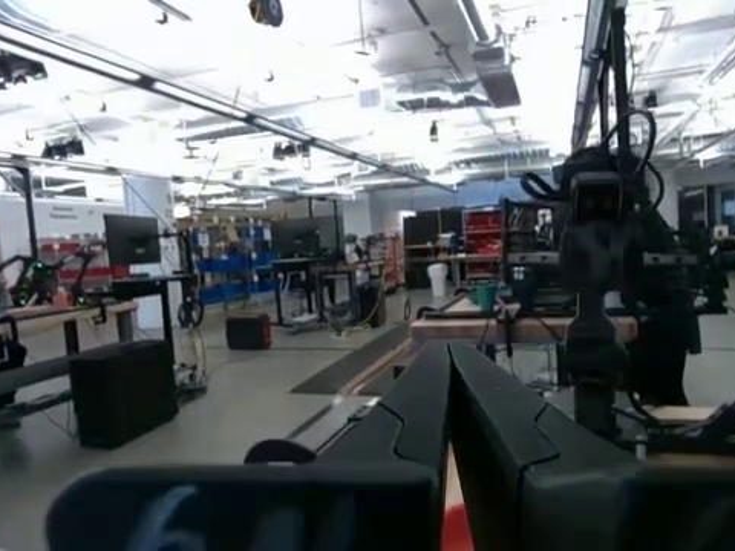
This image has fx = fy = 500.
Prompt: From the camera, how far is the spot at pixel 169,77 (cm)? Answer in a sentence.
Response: From the viewpoint of this photo, the spot at pixel 169,77 is 495 centimetres away.

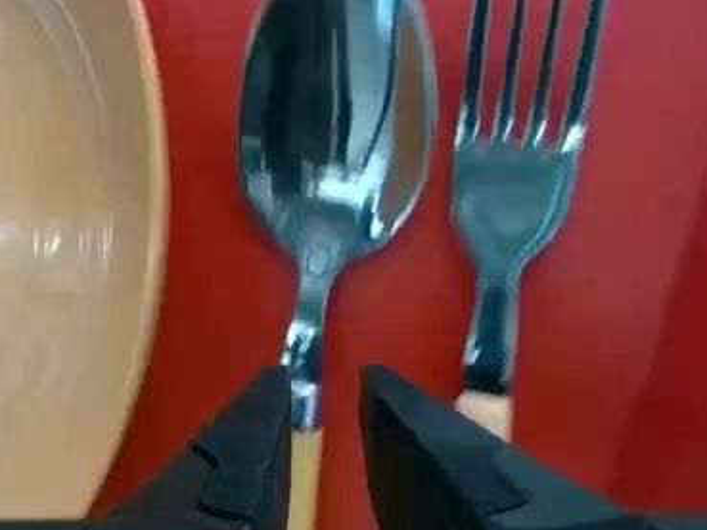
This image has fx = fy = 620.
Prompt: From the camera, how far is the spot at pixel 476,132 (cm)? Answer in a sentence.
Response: From the viewpoint of this photo, the spot at pixel 476,132 is 13 centimetres away.

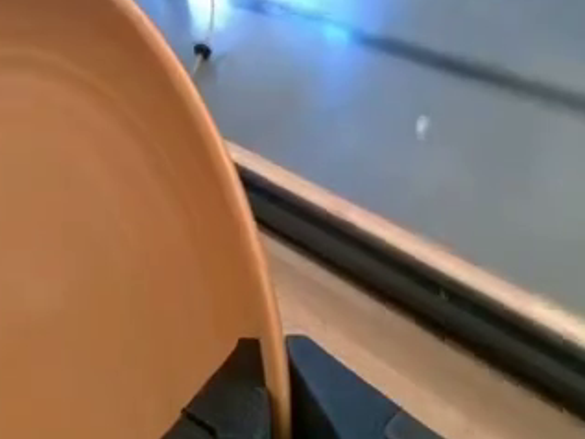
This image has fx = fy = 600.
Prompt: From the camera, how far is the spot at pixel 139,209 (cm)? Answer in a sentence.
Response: From the viewpoint of this photo, the spot at pixel 139,209 is 13 centimetres away.

